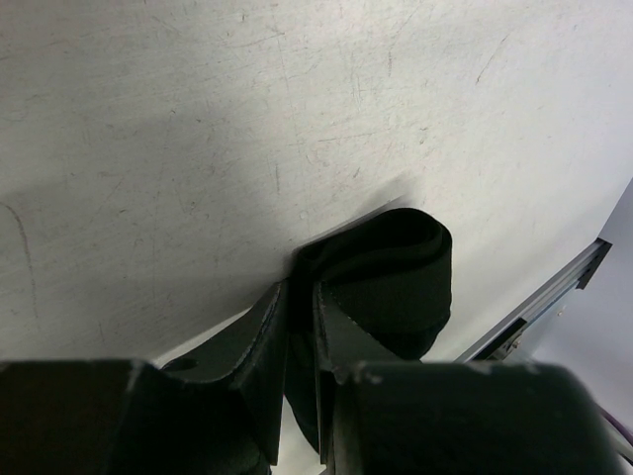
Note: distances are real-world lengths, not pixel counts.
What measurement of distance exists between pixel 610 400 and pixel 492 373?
846 mm

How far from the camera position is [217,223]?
11.8cm

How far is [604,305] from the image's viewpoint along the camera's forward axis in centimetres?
61.7

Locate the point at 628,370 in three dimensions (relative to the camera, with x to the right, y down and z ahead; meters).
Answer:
(0.509, 0.208, 0.623)

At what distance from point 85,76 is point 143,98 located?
12mm

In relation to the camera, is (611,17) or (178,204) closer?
(178,204)

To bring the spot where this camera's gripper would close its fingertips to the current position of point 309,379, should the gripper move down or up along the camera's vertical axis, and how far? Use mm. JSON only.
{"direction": "down", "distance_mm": 39}

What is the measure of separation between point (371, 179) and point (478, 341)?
33.1cm

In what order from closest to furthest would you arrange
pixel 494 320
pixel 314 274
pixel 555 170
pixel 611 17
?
pixel 314 274 < pixel 611 17 < pixel 555 170 < pixel 494 320

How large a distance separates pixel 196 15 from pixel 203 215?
51 millimetres

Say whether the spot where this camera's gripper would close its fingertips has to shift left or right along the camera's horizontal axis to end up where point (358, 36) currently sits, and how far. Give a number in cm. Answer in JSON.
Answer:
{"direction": "right", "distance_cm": 1.8}

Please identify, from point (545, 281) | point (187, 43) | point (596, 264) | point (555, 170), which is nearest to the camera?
point (187, 43)

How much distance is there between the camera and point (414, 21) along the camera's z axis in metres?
0.125

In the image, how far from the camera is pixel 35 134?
0.078 metres

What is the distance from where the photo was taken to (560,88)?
0.706 feet

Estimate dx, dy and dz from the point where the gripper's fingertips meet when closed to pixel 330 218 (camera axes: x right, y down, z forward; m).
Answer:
(0.011, -0.026, 0.001)

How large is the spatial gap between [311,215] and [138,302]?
64 mm

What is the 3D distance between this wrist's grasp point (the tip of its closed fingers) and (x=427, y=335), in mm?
74

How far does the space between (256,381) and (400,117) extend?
0.362 ft

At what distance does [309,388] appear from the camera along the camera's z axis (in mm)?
162

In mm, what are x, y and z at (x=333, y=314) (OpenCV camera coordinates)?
(5, 20, 106)

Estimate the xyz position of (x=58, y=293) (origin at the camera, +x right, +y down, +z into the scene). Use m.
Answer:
(-0.065, 0.013, 0.099)

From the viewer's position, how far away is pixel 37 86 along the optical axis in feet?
0.244

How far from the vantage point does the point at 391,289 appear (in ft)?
0.518

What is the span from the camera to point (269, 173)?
12.1 cm

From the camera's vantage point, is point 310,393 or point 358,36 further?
point 310,393
